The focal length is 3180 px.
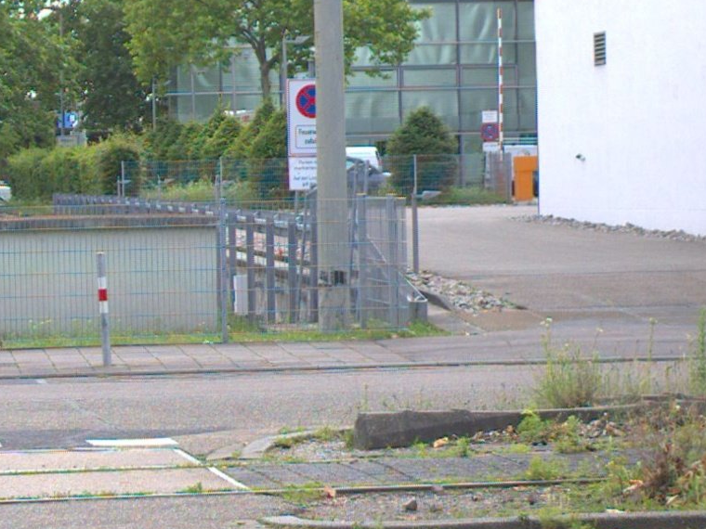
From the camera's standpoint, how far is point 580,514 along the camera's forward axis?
1440 centimetres

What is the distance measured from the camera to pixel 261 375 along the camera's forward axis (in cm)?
2548

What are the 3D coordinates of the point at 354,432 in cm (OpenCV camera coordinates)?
(1, 99, 1892)

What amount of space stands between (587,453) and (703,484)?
7.88 ft

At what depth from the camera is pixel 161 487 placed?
16013 millimetres

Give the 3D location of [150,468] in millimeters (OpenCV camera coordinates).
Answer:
(-1093, 1091, 17111)

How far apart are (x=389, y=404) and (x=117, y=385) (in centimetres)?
304

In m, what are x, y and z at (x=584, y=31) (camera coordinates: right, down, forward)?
(4.29, -4.30, 59.06)

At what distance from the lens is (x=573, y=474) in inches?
621

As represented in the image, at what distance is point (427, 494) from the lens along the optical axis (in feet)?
51.0

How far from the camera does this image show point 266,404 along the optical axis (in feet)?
72.8

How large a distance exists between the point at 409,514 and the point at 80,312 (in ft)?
63.8

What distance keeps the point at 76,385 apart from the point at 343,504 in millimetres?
9250

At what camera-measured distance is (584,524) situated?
13.1 m

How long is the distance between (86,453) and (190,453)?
0.59m

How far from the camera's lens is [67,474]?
16718mm

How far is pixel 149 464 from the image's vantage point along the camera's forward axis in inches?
685

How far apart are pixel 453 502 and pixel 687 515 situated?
5.07 feet
